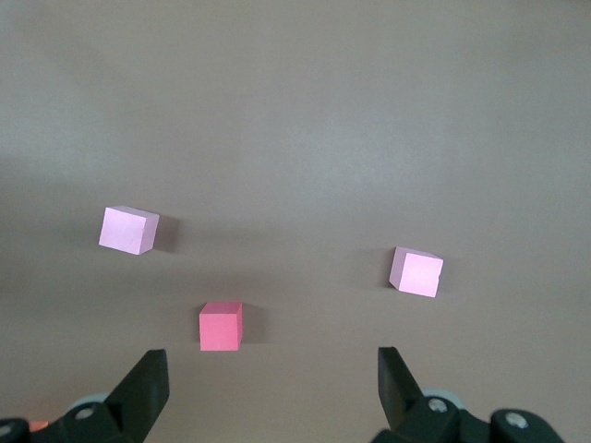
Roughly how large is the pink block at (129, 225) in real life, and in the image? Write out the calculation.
Actual span ≈ 6.7 cm
Opposite edges: (124, 251), (133, 208)
Span in pixels = √((133 − 124)² + (251 − 208)²) = 44 px
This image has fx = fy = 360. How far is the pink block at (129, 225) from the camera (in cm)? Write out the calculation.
Distance from the camera = focal length × actual span ÷ span in pixels = 360 × 6.7 ÷ 44 = 54.8 cm
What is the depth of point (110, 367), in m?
0.622
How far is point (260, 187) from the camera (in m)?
0.596
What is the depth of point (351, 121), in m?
0.588
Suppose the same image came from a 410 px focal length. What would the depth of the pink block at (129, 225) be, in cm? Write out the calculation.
Distance from the camera = focal length × actual span ÷ span in pixels = 410 × 6.7 ÷ 44 = 62.4 cm
